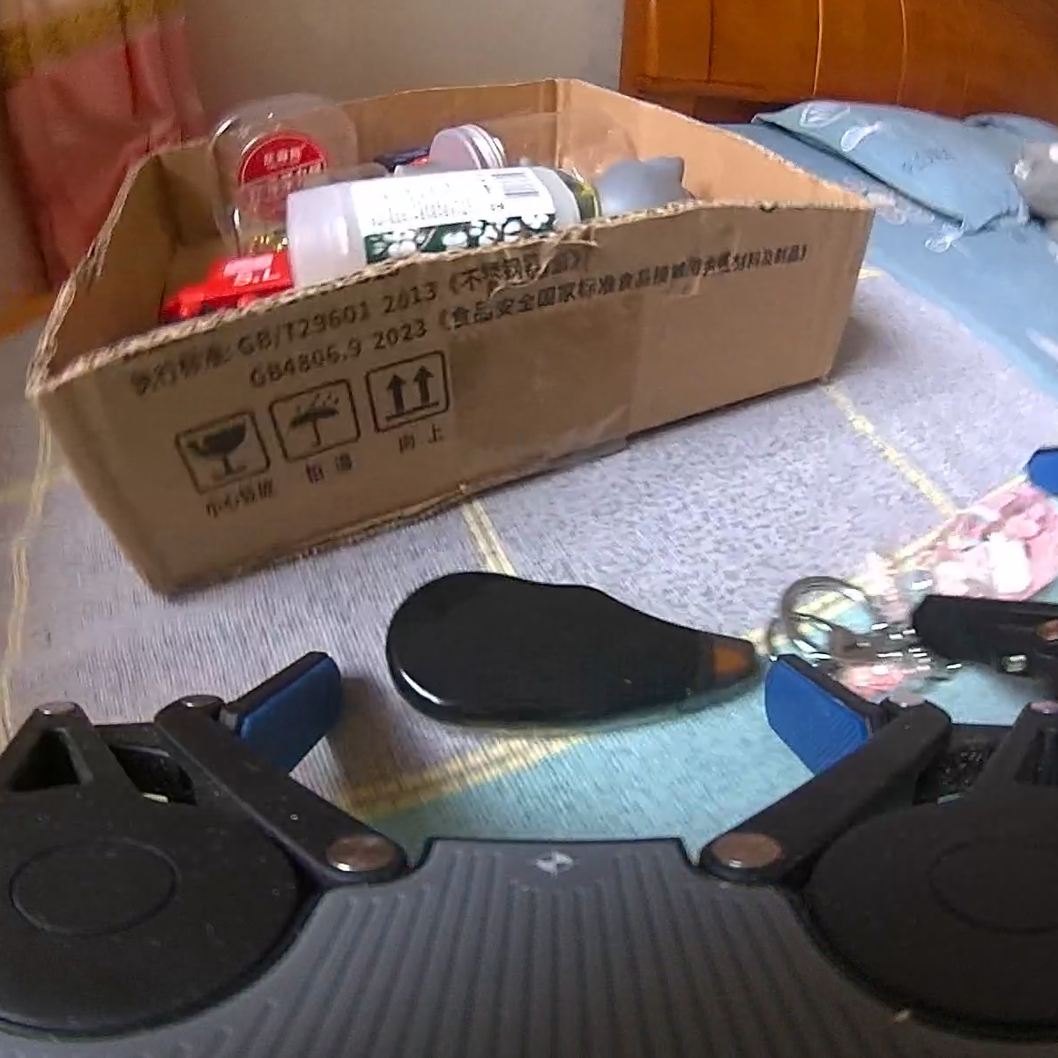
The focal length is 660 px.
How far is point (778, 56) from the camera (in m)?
0.90
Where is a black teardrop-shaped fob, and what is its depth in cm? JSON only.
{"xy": [480, 645], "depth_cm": 14.7}
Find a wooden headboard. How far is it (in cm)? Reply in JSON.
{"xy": [748, 13], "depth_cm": 83.6}
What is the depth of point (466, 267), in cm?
14.2
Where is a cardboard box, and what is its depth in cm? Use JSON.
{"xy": [303, 419], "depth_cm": 14.7}
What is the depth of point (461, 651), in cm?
14.5
